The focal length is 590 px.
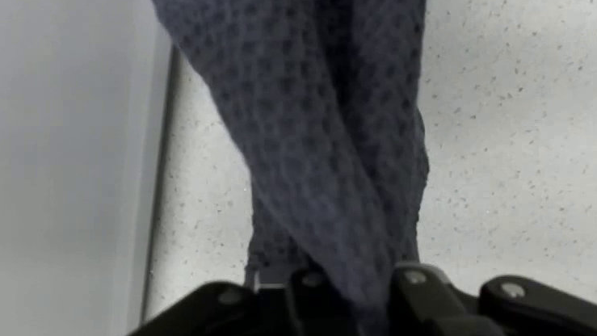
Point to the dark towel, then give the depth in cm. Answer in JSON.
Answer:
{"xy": [300, 92], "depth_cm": 13.1}

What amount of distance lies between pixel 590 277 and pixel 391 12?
0.37m

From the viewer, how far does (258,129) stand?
0.434ft

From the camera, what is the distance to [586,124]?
387 millimetres

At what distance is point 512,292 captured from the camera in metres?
0.12

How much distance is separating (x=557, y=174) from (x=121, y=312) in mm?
298

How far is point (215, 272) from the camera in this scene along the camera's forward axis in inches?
15.29

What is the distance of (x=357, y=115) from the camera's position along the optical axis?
0.15m

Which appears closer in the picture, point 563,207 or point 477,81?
point 477,81

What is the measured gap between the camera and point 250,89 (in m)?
0.13

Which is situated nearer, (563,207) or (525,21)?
(525,21)

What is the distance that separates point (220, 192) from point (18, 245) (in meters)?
0.13

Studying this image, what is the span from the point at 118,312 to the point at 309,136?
0.30m

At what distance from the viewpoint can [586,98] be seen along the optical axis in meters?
0.38

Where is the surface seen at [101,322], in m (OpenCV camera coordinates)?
(-0.136, 0.107, 0.391)

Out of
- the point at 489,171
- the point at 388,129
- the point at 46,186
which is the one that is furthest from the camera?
the point at 489,171

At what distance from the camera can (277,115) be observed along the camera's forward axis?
130 millimetres

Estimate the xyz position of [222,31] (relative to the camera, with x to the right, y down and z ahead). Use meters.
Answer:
(-0.017, -0.031, 0.133)
